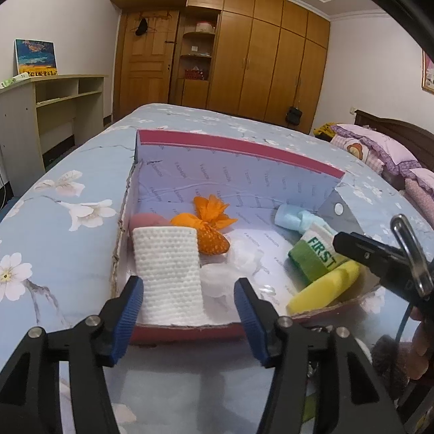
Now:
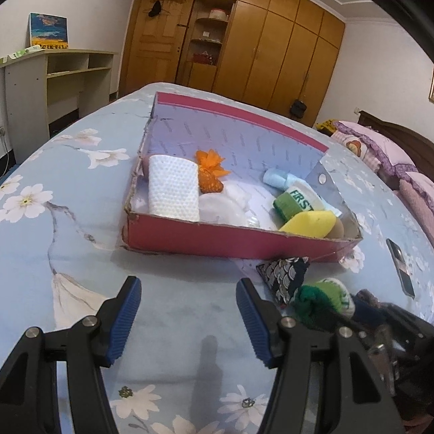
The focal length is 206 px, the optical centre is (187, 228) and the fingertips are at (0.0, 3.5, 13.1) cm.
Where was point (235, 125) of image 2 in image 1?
[238, 160]
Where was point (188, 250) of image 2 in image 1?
[192, 341]
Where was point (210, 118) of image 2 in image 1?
[207, 156]
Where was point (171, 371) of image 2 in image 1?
out of view
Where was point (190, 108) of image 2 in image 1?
[181, 145]
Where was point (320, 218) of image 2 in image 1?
[344, 277]
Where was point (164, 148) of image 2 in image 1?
[157, 195]
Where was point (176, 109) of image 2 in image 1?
[164, 148]
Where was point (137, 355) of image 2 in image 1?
out of view
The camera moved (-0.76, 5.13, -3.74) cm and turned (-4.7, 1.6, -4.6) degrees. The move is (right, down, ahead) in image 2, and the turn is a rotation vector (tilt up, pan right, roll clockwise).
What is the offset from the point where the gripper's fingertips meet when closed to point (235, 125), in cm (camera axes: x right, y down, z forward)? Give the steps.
Same point in image 1: (238, 160)
Lens distortion: too large to triangulate
Depth: about 24.5 cm
Right of the camera: about 6.5 cm
Down from the camera: about -13.8 cm
Offset = (right, down, depth) - fingertips = (6.5, -13.8, 24.5) - (0.0, 3.5, 13.1) = (6.5, -17.3, 11.4) cm
If I closed now, would that point be between the fingertips? no
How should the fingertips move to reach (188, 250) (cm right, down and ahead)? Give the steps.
Same point in image 1: (192, 341)
Lens distortion: too large to triangulate
Depth: about 17.5 cm
Right of the camera = (x - centre x) * depth / focal length = (188 - 187) * 17.5 / 206 = 0.1 cm
Down from the camera = (y - centre y) * depth / focal length = (250 - 228) * 17.5 / 206 = 1.9 cm
Offset = (right, down, depth) - fingertips = (0.1, 1.9, 17.5) - (0.0, 3.5, 13.1) = (0.1, -1.6, 4.4) cm
If I closed now, would that point be between the fingertips? no
